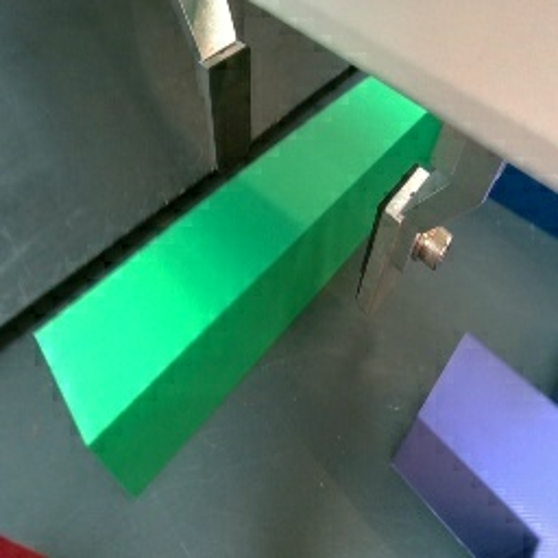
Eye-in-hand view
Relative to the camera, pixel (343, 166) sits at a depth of 14.3 centimetres.
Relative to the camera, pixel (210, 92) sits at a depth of 12.7 centimetres.
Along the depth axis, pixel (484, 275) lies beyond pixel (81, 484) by 4.5 centimetres.
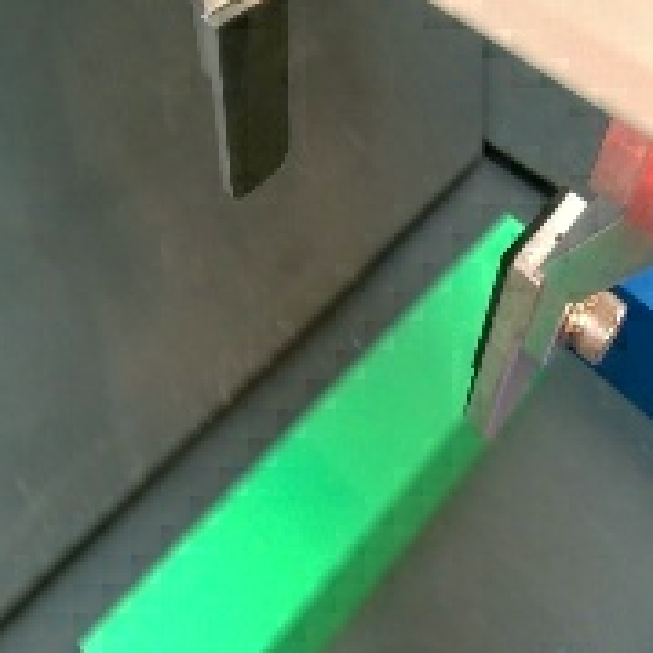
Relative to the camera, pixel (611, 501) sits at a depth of 21.2 centimetres.
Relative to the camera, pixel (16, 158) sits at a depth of 19.5 centimetres.
